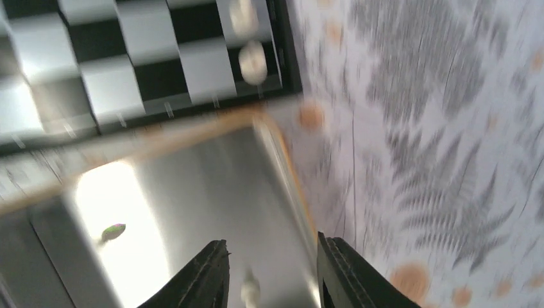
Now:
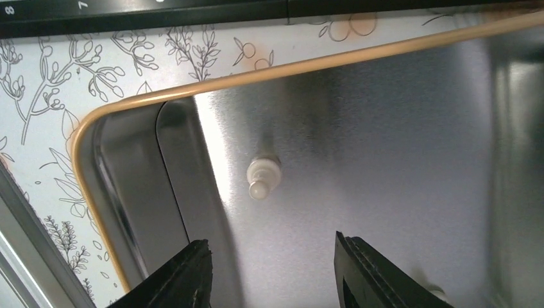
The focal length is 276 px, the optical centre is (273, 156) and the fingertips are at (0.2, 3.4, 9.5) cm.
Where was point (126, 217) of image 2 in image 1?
[3, 294]
